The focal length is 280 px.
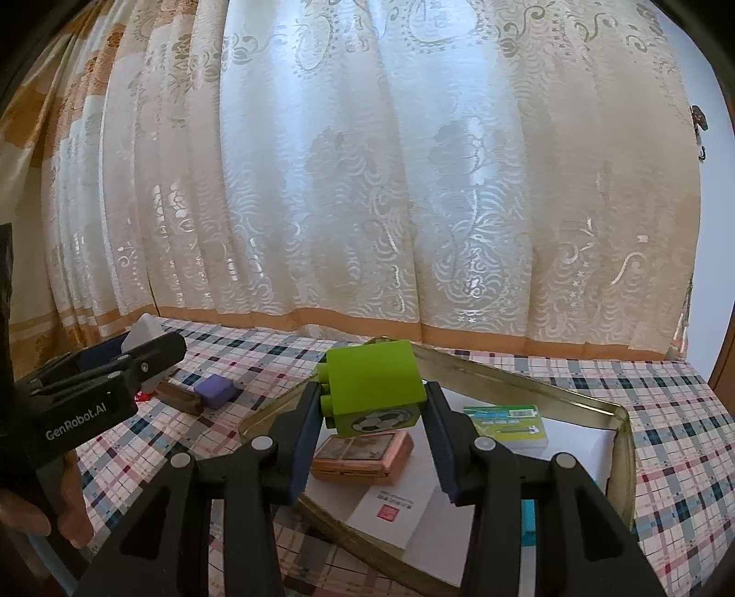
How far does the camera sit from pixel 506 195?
0.271m

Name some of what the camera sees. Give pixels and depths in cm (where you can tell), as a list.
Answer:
- white card (391, 505): 15.1 cm
- blue block (528, 517)

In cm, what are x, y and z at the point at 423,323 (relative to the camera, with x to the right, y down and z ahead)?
(7.4, 0.9, 39.3)

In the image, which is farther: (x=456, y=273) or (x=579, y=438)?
(x=456, y=273)

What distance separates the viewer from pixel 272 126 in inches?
12.97

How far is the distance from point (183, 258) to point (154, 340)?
42.3 cm

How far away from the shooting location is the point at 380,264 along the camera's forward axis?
0.359 m

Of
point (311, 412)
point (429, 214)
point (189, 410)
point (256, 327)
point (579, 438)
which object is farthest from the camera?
point (256, 327)

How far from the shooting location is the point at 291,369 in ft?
1.162

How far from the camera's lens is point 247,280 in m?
0.422

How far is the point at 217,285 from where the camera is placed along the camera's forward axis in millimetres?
451

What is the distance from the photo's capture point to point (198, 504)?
0.053 meters

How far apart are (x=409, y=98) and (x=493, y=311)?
0.954ft

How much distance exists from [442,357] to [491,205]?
18.1 cm

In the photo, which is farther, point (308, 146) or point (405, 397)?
point (308, 146)

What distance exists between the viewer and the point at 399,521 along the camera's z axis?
0.140 m

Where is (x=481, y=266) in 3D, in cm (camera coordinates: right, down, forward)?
(13.5, -6.1, 32.2)

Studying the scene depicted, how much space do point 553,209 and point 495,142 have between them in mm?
108
